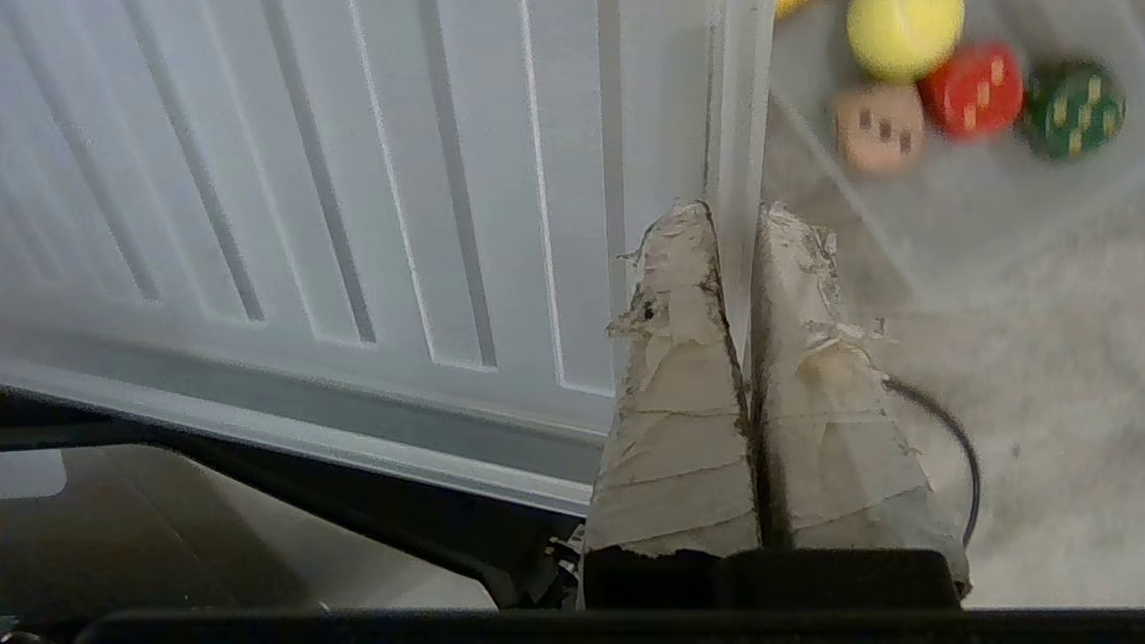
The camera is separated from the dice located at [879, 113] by thirty-nine centimetres.
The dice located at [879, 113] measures five centimetres across.
